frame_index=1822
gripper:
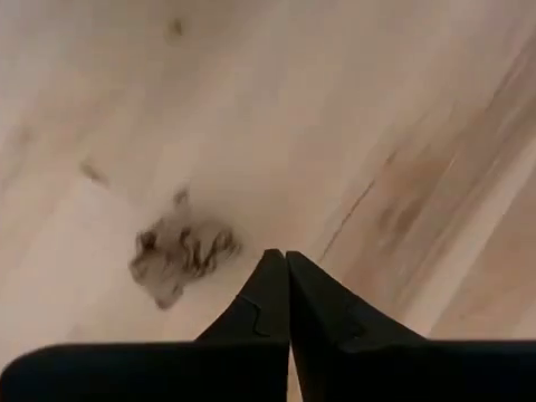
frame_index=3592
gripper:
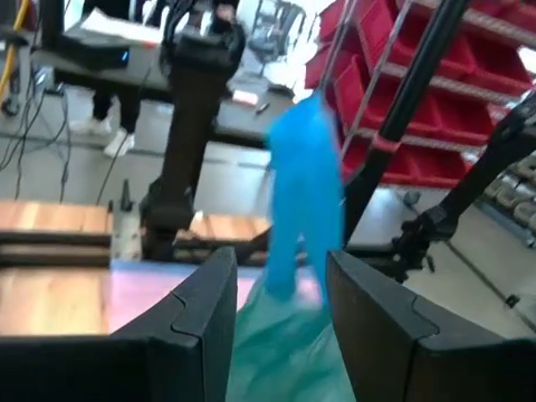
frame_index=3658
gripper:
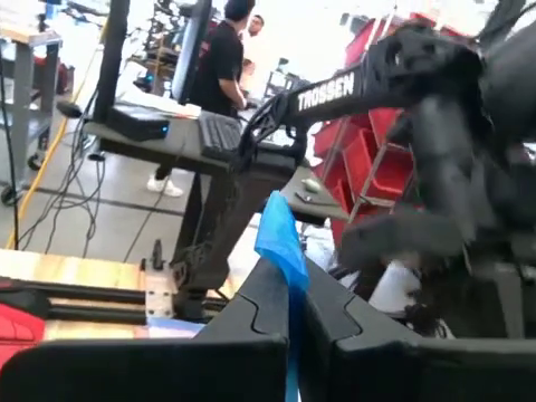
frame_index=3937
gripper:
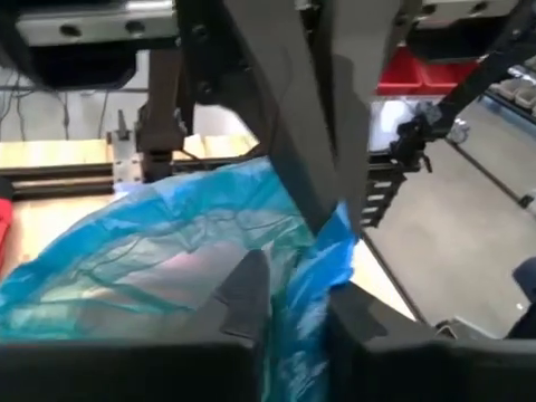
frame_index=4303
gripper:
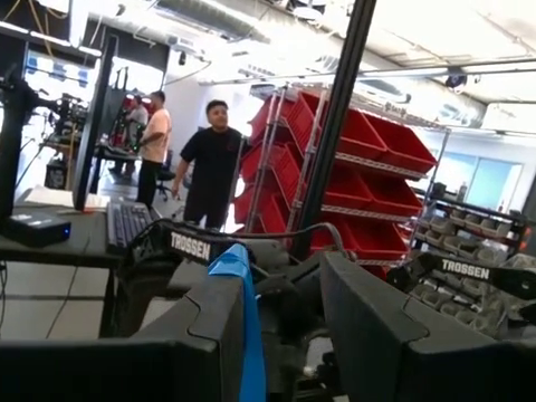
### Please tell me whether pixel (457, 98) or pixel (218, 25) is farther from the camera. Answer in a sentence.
Comparing pixel (218, 25) and pixel (457, 98), the more distant object is pixel (457, 98).

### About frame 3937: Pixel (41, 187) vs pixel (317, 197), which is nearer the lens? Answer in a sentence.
For pixel (41, 187) versus pixel (317, 197), closer to the camera is pixel (317, 197).

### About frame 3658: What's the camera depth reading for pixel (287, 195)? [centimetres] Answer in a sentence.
Looking through the camera, pixel (287, 195) is about 113.7 cm away.

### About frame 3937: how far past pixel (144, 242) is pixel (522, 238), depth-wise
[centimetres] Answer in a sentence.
Measured from the camera, pixel (522, 238) sits behind pixel (144, 242) by 194.2 cm.

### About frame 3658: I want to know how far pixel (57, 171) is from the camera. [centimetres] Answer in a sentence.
From the lens, pixel (57, 171) is about 266.7 cm away.

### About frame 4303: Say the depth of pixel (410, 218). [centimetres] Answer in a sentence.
The distance between the lens and pixel (410, 218) is 269.8 cm.

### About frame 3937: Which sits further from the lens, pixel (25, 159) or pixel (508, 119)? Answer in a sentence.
Of the two, pixel (508, 119) and pixel (25, 159), the farther is pixel (508, 119).

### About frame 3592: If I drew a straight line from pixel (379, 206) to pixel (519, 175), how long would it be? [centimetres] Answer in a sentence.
Measured in 3D, the distance from pixel (379, 206) to pixel (519, 175) is 139.7 cm.

